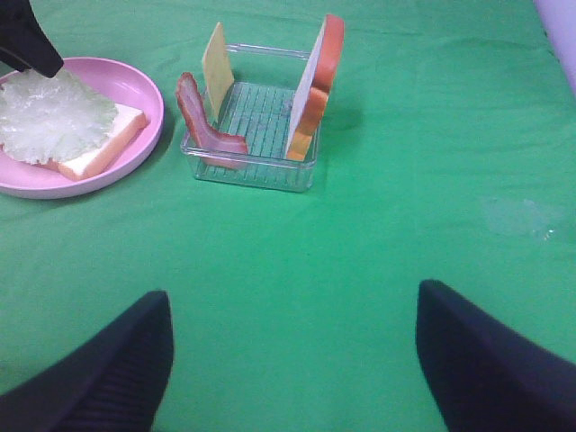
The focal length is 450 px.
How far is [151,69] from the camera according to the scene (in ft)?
1.917

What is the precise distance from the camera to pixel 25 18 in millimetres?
385

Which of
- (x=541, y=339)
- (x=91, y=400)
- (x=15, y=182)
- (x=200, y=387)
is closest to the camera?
(x=91, y=400)

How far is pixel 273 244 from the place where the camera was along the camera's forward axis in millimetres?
422

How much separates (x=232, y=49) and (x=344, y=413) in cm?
42.5

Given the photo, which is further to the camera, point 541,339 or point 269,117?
point 269,117

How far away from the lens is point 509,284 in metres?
0.408

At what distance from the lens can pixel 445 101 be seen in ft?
1.892

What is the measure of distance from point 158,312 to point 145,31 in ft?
2.030

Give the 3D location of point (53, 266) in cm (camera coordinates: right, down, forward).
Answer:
(-20.4, 5.8, 39.5)

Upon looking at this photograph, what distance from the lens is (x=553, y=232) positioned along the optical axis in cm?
44.9

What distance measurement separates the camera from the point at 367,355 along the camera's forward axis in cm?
35.9

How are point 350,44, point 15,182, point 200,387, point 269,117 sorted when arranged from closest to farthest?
point 200,387 < point 15,182 < point 269,117 < point 350,44

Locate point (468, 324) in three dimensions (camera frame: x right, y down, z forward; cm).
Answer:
(3.7, 2.6, 9.3)

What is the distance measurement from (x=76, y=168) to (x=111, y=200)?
0.145 ft

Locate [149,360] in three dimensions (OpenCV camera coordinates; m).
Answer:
(-0.031, 0.036, 0.101)

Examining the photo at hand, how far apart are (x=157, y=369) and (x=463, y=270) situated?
364 millimetres

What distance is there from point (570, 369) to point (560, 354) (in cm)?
35.2

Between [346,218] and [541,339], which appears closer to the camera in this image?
[541,339]

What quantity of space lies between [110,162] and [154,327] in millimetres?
402

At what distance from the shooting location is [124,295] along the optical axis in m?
0.381

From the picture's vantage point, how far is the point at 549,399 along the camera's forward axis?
2.62 inches

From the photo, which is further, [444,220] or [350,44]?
[350,44]
